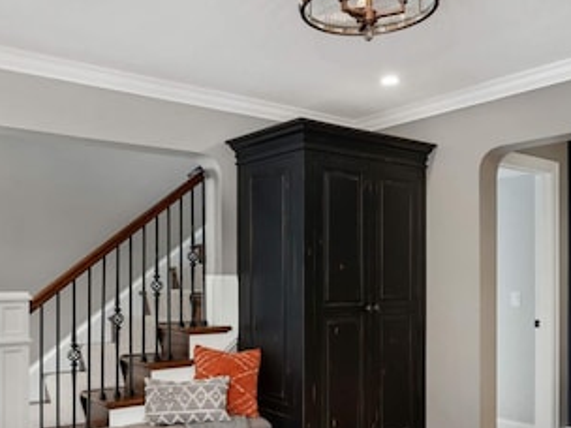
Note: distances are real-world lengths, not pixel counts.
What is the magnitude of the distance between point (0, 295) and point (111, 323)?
1177 mm

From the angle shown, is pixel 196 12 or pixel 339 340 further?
pixel 339 340

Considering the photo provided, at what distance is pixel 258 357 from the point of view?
3806 millimetres

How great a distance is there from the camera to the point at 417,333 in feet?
14.0

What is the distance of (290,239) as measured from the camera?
12.4ft

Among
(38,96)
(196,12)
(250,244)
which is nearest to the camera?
(196,12)

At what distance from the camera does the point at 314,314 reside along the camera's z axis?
3703 mm

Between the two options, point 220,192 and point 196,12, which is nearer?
point 196,12

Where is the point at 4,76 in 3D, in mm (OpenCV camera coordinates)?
(-1445, -701, 3340)

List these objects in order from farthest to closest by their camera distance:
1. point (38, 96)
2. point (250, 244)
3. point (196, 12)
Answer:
point (250, 244) > point (38, 96) > point (196, 12)

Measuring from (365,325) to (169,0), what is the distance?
220 centimetres

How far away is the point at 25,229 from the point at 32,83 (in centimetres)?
159

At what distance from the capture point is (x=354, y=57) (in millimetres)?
3492

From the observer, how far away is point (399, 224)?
166 inches

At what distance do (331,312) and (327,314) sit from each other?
31mm

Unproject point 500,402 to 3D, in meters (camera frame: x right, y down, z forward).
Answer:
(1.78, 1.57, 5.24)

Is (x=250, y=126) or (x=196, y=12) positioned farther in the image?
(x=250, y=126)

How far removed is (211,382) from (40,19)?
2031 mm

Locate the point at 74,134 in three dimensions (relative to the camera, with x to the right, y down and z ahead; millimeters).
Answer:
(-1166, -432, 3559)

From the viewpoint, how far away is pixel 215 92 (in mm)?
4061

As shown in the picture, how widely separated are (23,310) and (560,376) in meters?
3.84

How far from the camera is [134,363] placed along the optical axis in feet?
13.1

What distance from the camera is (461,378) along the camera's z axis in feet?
13.4
